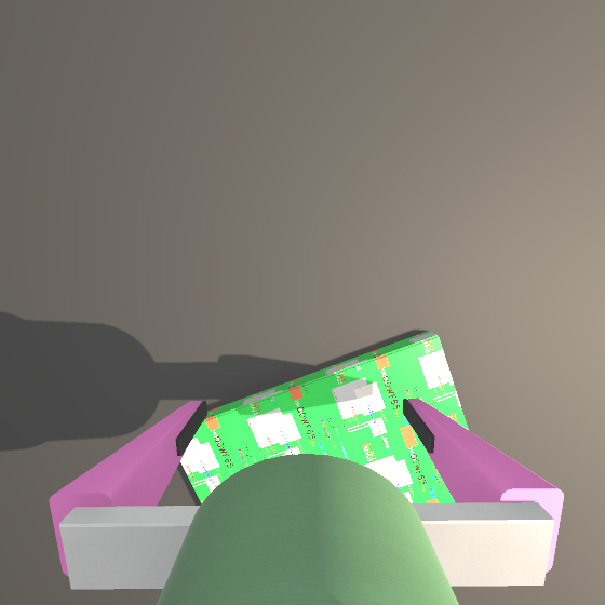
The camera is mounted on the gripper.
Q1. how much further does the gripper need to advance to be level with the point at (547, 586)
Report lengths in inches.
A1. 1.2 inches

Q2. how far from the book at (336, 420) are the gripper tips right now
Report lengths in inches.
A2. 1.4 inches

Q3. My fingers vs the point at (31, 487): how far apart, left to right (inches)?
A3. 7.6 inches to the left

